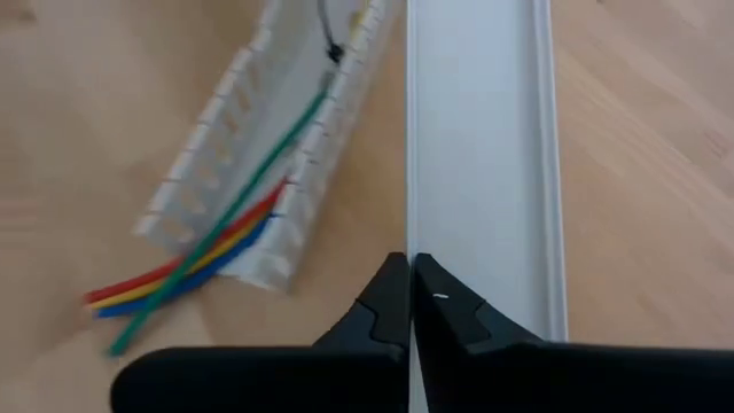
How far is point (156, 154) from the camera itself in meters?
0.203

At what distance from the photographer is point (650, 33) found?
24.7 centimetres

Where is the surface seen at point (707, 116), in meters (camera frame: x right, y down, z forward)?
(0.205, -0.056, 0.224)

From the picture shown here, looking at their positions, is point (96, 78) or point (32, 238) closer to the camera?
point (32, 238)

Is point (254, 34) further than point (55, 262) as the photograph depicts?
Yes

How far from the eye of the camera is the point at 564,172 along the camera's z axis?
0.677 ft

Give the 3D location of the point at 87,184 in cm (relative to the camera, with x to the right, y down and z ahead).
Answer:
(-14.8, -1.3, 19.5)

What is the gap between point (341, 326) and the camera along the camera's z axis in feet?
0.216

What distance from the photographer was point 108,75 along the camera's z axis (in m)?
0.221

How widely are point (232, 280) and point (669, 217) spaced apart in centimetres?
23.0

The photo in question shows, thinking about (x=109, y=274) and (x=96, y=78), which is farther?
(x=96, y=78)

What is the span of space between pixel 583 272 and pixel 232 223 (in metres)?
0.178

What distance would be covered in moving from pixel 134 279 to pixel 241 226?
5.4 cm

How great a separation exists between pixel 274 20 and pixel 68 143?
0.456ft

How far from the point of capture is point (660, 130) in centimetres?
21.9

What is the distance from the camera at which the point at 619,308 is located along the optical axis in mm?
181

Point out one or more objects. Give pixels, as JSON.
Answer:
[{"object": "cables", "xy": [224, 234]}]

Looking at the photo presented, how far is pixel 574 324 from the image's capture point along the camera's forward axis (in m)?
0.177
